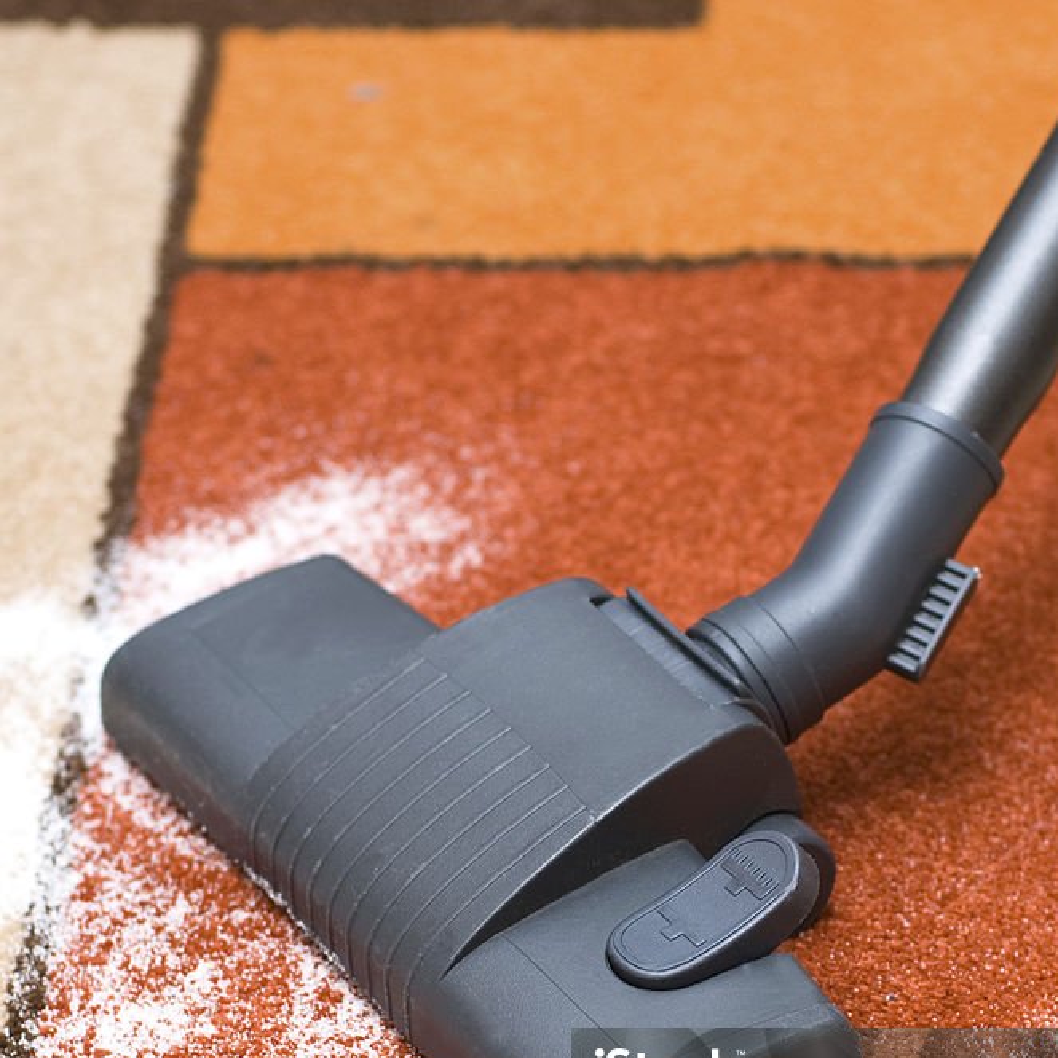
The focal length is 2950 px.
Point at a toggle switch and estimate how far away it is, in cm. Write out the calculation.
Location: (728, 908)
Endpoints: (618, 974), (827, 848)
Apparent span = sqrt((827 - 618)^2 + (974 - 848)^2) = 244 px
True span: about 7.0 cm
Distance from the camera = focal length * true span / apparent span = 2950 * 7.0 / 244 = 84.6 cm
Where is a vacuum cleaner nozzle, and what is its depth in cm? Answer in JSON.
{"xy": [508, 838], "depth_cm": 85.1}
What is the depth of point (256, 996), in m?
0.906
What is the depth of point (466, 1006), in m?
0.834
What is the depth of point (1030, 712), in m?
1.008
